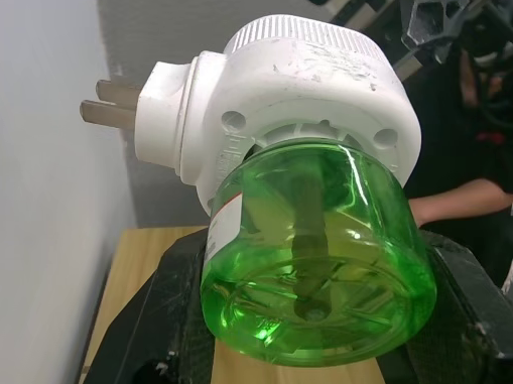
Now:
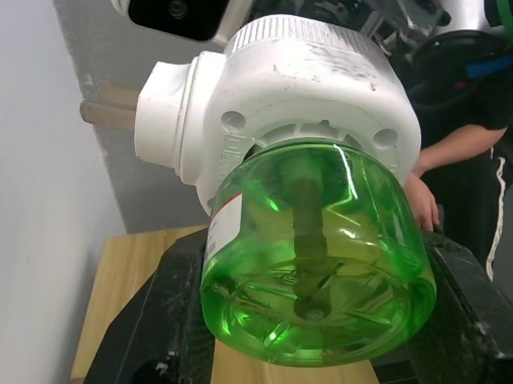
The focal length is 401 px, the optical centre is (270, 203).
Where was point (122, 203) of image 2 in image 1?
[136, 195]
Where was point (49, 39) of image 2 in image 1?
[90, 27]
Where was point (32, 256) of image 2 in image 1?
[61, 240]
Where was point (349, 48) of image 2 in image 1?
moved
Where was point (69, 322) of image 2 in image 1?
[85, 309]
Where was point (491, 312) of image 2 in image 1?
on the gripper
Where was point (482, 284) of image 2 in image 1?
on the gripper
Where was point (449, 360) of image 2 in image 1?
on the gripper
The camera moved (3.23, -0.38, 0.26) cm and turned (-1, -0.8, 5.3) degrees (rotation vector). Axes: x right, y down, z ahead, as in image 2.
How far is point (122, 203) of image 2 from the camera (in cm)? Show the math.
Match in image 1: (136, 195)
Lens distortion: small
With the camera's turn undone = (136, 195) rotated by (1, 0.8, -5.3) degrees = (142, 200)
Disparity in x = 142 - 122 = 20 px
Pixels from centre = 142 - 270 = -128 px
Depth = (focal length * move right - pixels from centre * move ahead) / disparity = (401 * 3.23 - (-128) * 0.26) / 20 = (1295.23 - (-33.28)) / 20 = 1328.51 / 20 = 66.4 cm
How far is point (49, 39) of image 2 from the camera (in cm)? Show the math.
Match in image 1: (90, 27)
Lens distortion: small
With the camera's turn undone = (90, 27) rotated by (1, 0.8, -5.3) degrees = (80, 37)
Disparity in x = 80 - 49 = 31 px
Pixels from centre = 80 - 270 = -190 px
Depth = (focal length * move right - pixels from centre * move ahead) / disparity = (401 * 3.23 - (-190) * 0.26) / 31 = (1295.23 - (-49.4)) / 31 = 1344.63 / 31 = 43.4 cm
